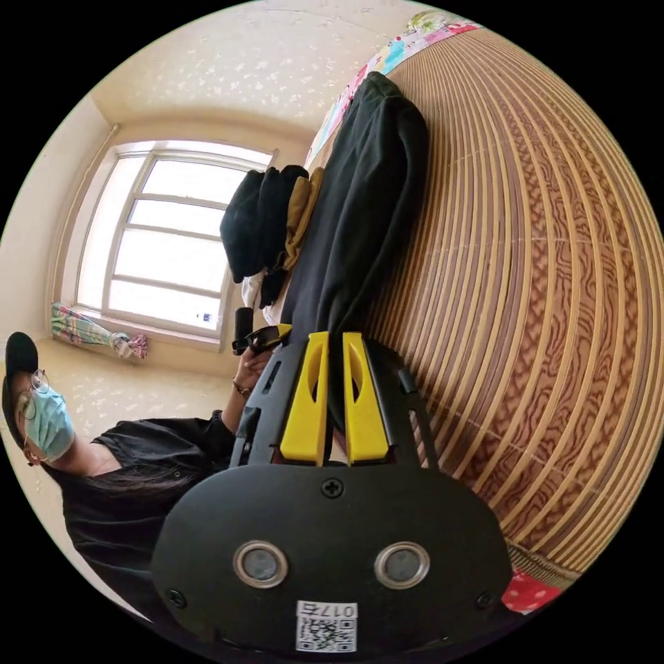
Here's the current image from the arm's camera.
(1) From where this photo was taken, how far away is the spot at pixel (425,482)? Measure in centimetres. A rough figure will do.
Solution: Approximately 4cm.
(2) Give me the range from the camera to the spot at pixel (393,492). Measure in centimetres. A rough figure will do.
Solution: 4cm from the camera.
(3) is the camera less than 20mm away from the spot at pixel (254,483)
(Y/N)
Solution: N
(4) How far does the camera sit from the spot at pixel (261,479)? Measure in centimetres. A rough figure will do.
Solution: Approximately 4cm.
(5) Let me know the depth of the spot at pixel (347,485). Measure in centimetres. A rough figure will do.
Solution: Around 4cm.
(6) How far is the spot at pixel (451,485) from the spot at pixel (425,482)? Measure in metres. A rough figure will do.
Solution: About 0.01m.
